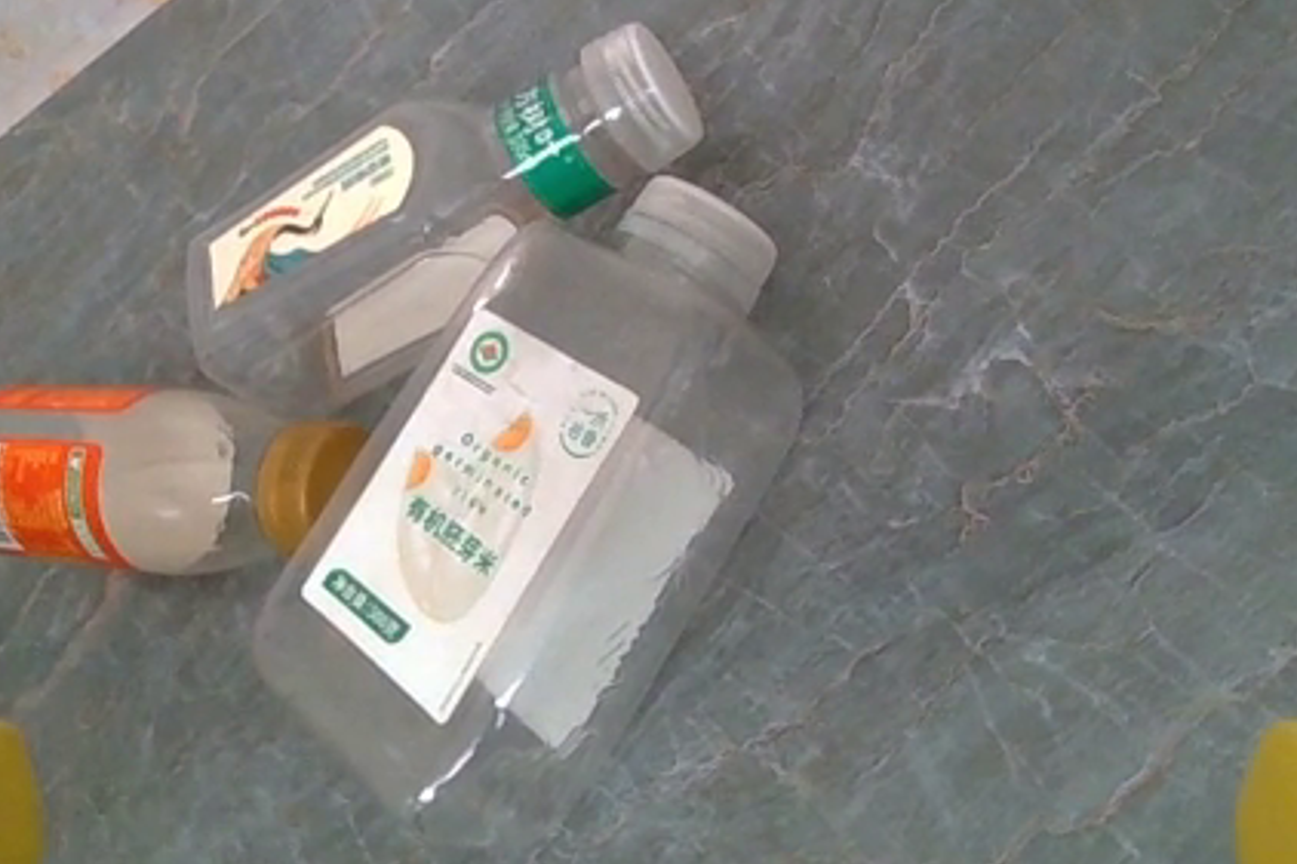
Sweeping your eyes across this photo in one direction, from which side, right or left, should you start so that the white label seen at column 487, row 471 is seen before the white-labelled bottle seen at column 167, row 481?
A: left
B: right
B
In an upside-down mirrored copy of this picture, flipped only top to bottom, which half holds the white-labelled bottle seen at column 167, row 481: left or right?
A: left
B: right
A
